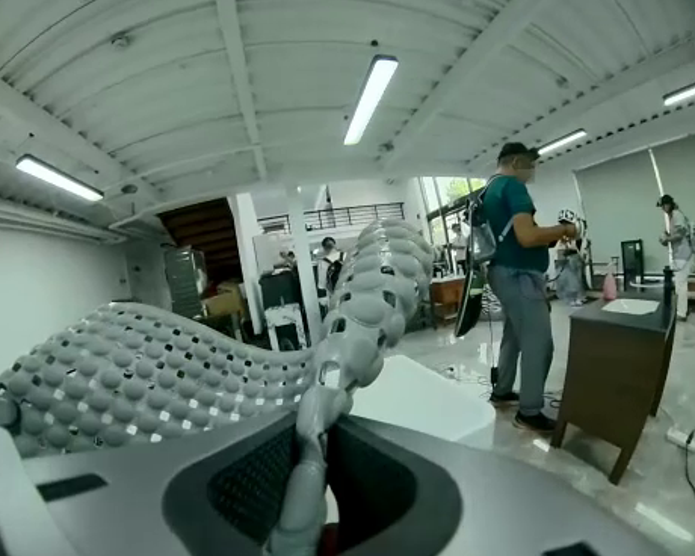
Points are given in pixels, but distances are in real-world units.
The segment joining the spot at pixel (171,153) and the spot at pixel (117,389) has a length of 3.2 meters.
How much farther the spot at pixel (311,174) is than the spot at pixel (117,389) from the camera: 3.2 meters.
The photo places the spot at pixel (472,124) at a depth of 2.7 meters.
